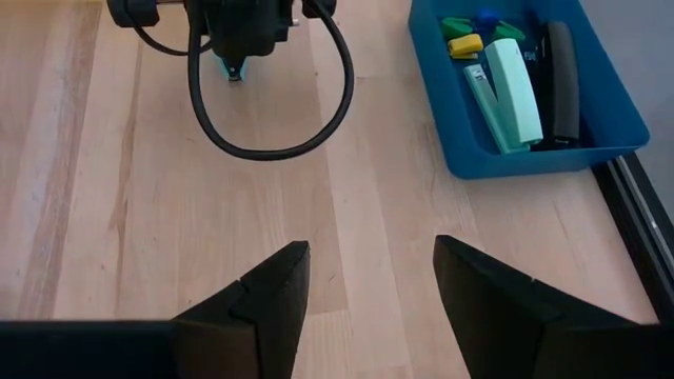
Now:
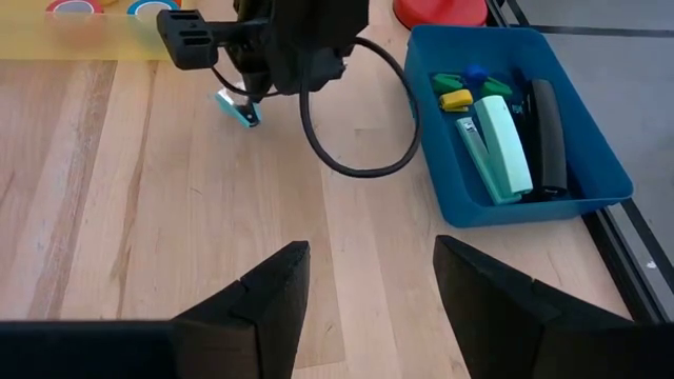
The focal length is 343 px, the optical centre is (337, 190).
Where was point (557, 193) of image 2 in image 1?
[568, 143]
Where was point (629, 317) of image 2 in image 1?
[632, 268]
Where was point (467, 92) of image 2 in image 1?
[477, 36]
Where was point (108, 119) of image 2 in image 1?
[97, 66]
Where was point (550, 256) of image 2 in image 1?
[556, 208]
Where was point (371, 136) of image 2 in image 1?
[374, 84]
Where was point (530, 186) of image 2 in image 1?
[540, 136]
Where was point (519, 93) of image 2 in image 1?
[533, 38]
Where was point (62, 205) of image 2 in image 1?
[55, 156]
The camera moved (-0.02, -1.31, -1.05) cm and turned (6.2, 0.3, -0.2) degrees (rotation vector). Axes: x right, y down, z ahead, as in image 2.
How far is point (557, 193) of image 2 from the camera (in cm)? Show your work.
Same point in image 1: (568, 143)
Lens distortion: small
Corrected for the turn = (568, 143) rotated by (-6.2, -0.3, 0.2) degrees = (563, 181)
Parallax in y = 181 - 193 = -12 px
Pixels from centre = 181 - 190 = -9 px
Depth = (focal length * move down - pixels from centre * move ahead) / parallax = (343 * (-1.31) - (-9) * (-1.05)) / (-12) = (-449.33 - 9.45) / (-12) = -458.78 / (-12) = 38.2 cm
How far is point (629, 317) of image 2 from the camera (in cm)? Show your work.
Same point in image 1: (632, 268)
Lens distortion: small
Corrected for the turn = (632, 268) rotated by (-6.2, -0.3, 0.2) degrees = (638, 309)
Parallax in x = 638 - 629 = 9 px, too small to triangulate
Depth ~ 34.7 cm
